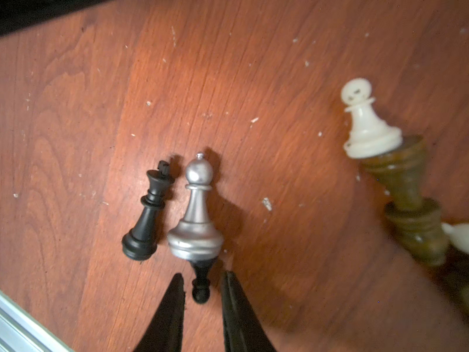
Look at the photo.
Q: How much distance separates the camera from the white pawn located at (374, 137)?
A: ~2.6 inches.
Q: How far left or right of the fingertips is the white pawn located at (374, 137)?
A: Right by 2.2 inches.
